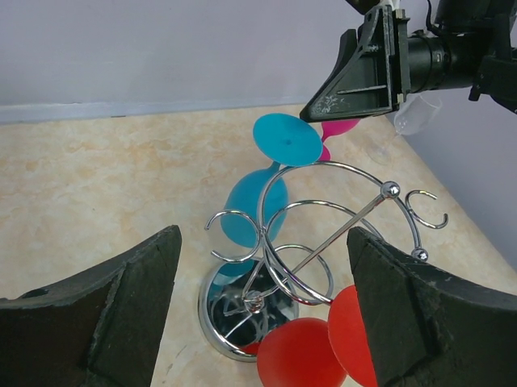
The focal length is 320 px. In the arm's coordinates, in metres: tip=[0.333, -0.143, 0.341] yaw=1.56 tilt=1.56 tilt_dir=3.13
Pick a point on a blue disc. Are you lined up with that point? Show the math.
Blue disc: pixel (284, 137)
Going straight down, the gripper lands at: (188, 368)
Error right in the image ≈ 0.044 m
Error up in the image ≈ 0.175 m
Image right, in the arm's axes = (cos(yaw), sin(yaw)) = (cos(1.56), sin(1.56)) = (0.011, 1.000)
Image up, in the arm's axes = (-sin(yaw), cos(yaw)) = (-1.000, 0.011)
Move = error right × image right + error up × image up = 0.044 × (0.011, 1.000) + 0.175 × (-1.000, 0.011) = (-0.175, 0.046) m
Goal = tip + move = (0.333, -0.143) + (-0.175, 0.046) = (0.158, -0.097) m
Length of the move = √((-0.175)² + 0.046²) = 0.181 m
Lined up (within 0.02 m)? 0.181 ≥ 0.02, so no
